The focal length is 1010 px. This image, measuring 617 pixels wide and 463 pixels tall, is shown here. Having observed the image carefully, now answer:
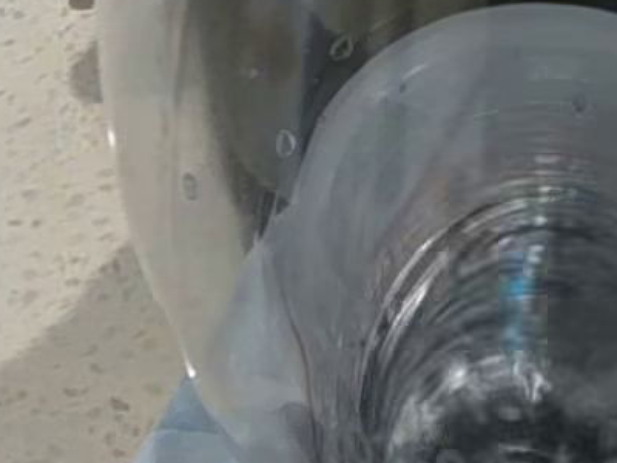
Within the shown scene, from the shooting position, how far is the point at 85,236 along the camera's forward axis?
266 millimetres

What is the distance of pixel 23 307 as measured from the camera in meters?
0.261

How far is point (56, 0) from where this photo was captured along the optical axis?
305 millimetres

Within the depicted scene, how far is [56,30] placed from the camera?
0.300 metres

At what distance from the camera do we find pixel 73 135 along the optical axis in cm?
28.1

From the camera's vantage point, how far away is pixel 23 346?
25.6cm

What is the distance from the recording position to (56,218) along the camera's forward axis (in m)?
0.271

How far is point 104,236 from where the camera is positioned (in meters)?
0.264
